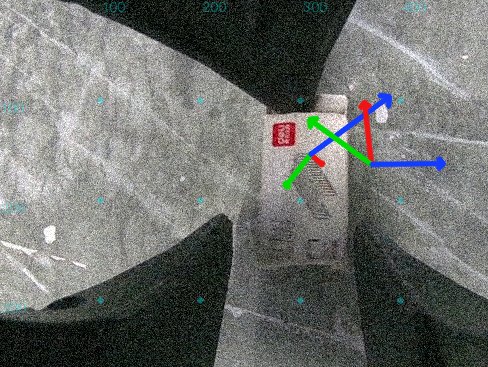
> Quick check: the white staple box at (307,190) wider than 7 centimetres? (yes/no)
no
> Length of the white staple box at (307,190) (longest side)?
Estimated 5.1 centimetres.
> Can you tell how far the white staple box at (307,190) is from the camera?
The depth is 14.4 centimetres.
